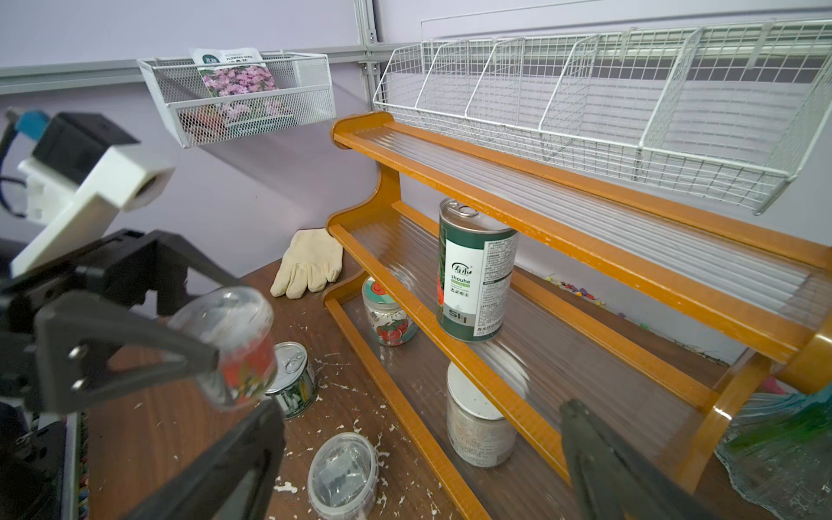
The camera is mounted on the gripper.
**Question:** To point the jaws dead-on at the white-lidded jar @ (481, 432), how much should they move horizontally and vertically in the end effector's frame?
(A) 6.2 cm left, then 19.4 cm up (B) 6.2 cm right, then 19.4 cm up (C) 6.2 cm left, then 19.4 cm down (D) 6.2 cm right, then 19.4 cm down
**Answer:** D

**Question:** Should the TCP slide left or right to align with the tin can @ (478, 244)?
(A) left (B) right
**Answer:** B

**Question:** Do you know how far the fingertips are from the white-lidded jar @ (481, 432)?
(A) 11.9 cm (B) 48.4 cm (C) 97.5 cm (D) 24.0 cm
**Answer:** D

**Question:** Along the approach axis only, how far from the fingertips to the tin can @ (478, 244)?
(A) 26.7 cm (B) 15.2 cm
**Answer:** B

